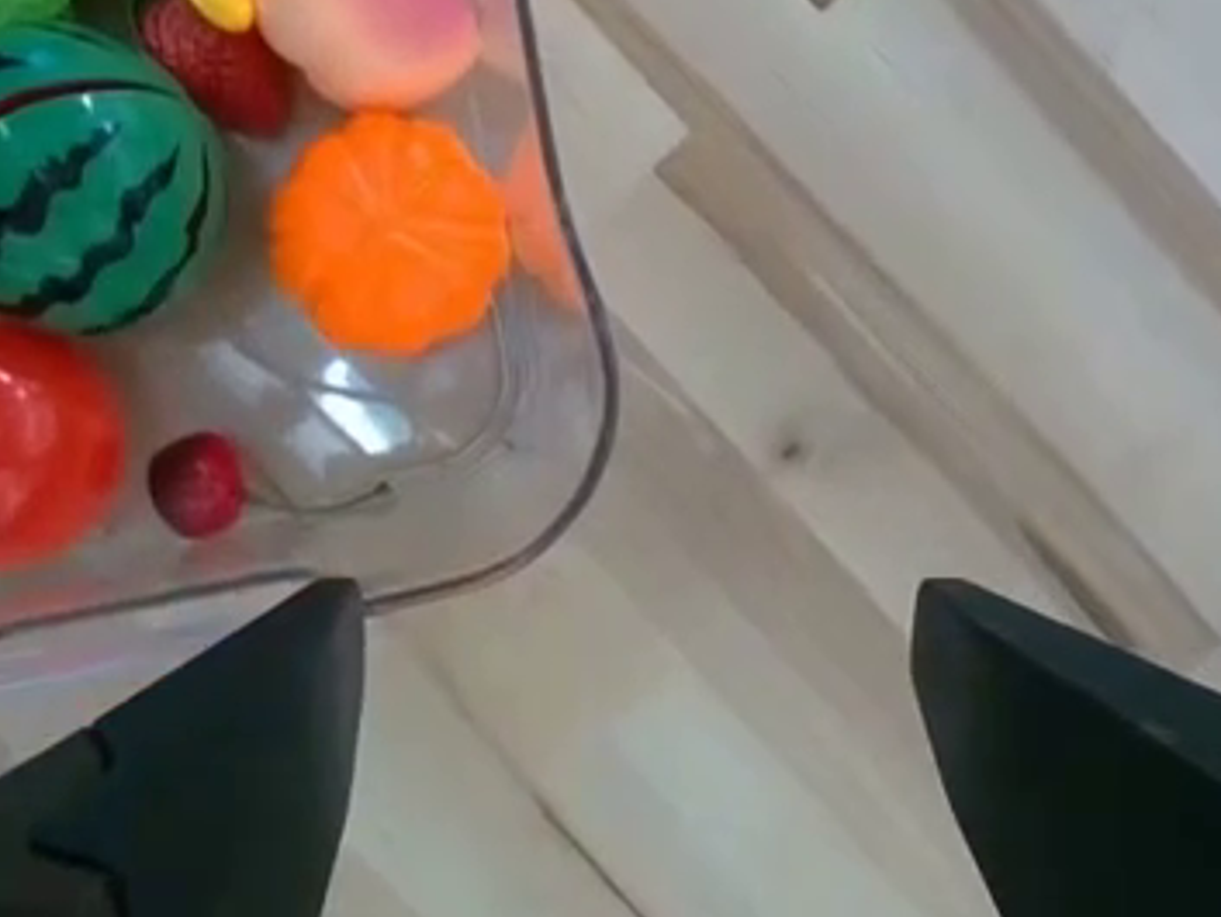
### Which of these is tinier in real life, the striped melon ball or the small cherry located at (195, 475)?
small cherry

### Left or right: in which direction does the striped melon ball need to move to be horizontally centred, with the camera kept still?
right

### Picture-wise, does getting the small cherry to the striped melon ball require moving it down or up?
up

